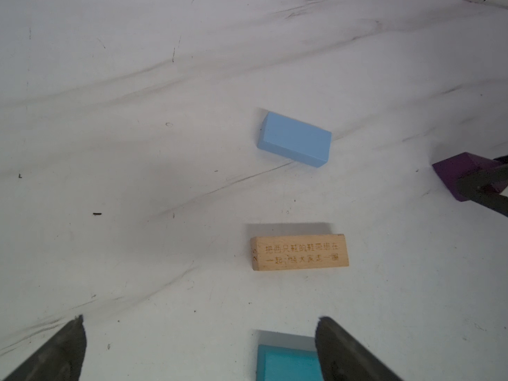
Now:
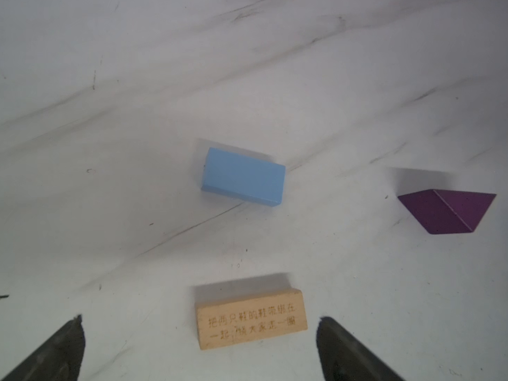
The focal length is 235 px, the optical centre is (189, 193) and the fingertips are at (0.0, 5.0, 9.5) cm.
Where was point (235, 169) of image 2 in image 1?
[289, 131]
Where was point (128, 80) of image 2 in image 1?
[200, 57]
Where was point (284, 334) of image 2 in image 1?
[328, 267]
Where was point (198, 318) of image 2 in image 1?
[256, 245]
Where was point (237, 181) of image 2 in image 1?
[291, 141]
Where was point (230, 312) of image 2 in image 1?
[283, 243]
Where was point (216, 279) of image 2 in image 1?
[268, 221]
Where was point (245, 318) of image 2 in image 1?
[296, 249]
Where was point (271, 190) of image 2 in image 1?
[319, 151]
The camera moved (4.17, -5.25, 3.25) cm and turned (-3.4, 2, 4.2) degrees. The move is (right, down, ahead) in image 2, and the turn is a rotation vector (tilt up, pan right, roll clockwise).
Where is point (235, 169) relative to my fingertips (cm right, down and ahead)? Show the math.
Match in image 1: (289, 131)
Lens distortion: small
Without the rotation = (289, 131) rotated by (3.4, -2, -4.2) degrees = (276, 110)
Parallax in y = 110 - 169 = -59 px
Pixels from centre = 110 - 193 = -83 px
Depth = (focal length · move down - pixels from centre · move ahead) / parallax = (235 · (-5.25) - (-83) · 3.25) / (-59) = (-1233.75 - (-269.75)) / (-59) = -964 / (-59) = 16.3 cm
Right of the camera = (x - centre x) · depth / focal length = (235 - 189) · 16.3 / 235 = 3.2 cm
Down from the camera = (y - centre y) · depth / focal length = (169 - 193) · 16.3 / 235 = -1.7 cm
From the fingertips = (right, down, depth) - fingertips = (3.2, -1.7, 16.3) - (0.0, 5.0, 9.5) = (3.2, -6.7, 6.8) cm
If I closed now, would that point be between the fingertips? no
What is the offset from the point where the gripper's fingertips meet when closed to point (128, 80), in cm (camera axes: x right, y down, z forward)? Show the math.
Match in image 1: (200, 57)
Lens distortion: small
Without the rotation = (200, 57) rotated by (3.4, -2, -4.2) degrees = (181, 38)
Parallax in x = 181 - 128 = 53 px
Pixels from centre = 181 - 189 = -8 px
Depth = (focal length · move right - pixels from centre · move ahead) / parallax = (235 · 4.17 - (-8) · 3.25) / 53 = (979.95 - (-26)) / 53 = 1005.95 / 53 = 19.0 cm
Right of the camera ≈ -4.9 cm
Down from the camera ≈ -8.7 cm
From the fingertips = (right, down, depth) - fingertips = (-4.9, -8.7, 19.0) - (0.0, 5.0, 9.5) = (-4.9, -13.7, 9.5) cm
If I closed now, would that point be between the fingertips? no
